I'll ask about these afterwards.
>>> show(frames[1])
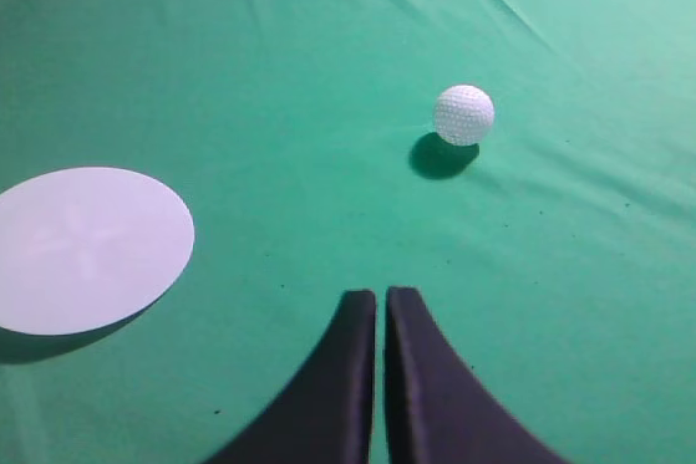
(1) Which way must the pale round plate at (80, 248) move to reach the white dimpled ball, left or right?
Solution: Right.
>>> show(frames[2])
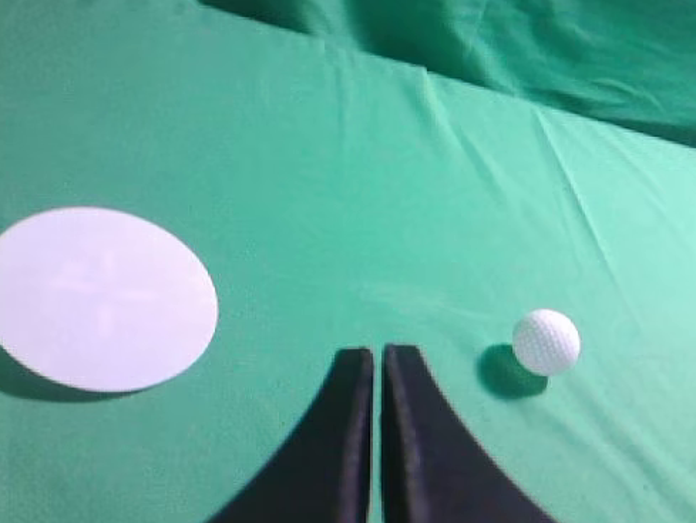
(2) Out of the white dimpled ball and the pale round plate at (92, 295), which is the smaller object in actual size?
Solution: The white dimpled ball.
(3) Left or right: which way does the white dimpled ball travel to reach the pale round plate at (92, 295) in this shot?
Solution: Left.
